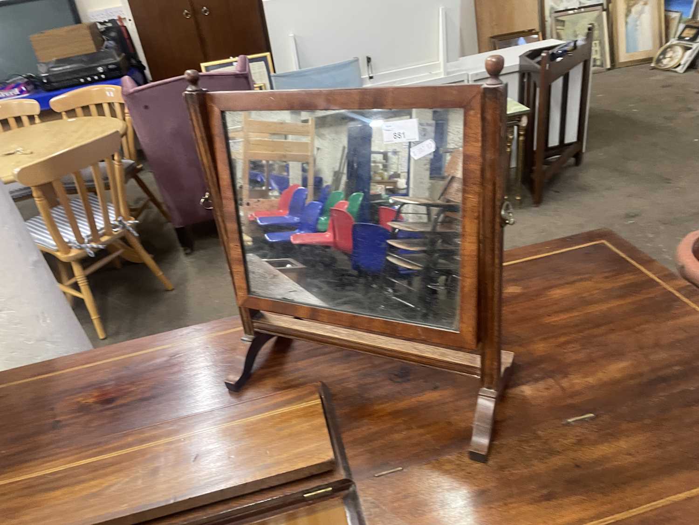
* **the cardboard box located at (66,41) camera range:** 3.9 meters
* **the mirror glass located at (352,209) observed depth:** 1.1 meters
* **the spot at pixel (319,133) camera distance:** 1.1 meters
